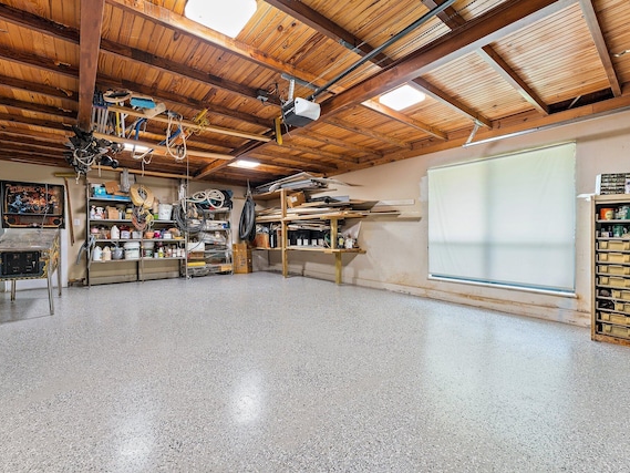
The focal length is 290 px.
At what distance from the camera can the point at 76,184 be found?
6.21 meters

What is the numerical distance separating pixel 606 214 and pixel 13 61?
552 centimetres

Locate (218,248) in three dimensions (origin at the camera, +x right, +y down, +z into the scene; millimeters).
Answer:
(-2581, 325, 7777)

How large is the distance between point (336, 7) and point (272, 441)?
2.67 m

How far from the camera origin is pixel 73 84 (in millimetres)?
3010

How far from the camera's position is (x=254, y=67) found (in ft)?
8.95

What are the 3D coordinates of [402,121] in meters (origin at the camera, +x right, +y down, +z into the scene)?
(1.14, -1.50, 3.83)

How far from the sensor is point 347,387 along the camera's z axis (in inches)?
76.4

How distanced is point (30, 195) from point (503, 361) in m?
8.18

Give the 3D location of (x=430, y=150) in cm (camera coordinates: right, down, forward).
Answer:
(189, -142, 484)

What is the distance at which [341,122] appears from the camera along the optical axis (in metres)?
3.88

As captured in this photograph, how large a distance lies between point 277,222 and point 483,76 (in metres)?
5.64

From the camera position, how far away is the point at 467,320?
3.51 m

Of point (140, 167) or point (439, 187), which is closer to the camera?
point (439, 187)

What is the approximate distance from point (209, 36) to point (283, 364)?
8.47 feet

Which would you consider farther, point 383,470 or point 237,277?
point 237,277

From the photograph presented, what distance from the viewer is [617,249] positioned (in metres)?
2.79

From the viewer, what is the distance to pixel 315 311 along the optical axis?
12.7ft

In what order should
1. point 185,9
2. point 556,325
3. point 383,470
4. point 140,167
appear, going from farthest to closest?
point 140,167
point 556,325
point 185,9
point 383,470

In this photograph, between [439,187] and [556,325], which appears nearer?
[556,325]

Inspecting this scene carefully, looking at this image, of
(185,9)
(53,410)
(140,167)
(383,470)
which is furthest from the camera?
(140,167)

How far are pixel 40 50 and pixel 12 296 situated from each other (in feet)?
13.4

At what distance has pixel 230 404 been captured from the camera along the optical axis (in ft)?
5.68
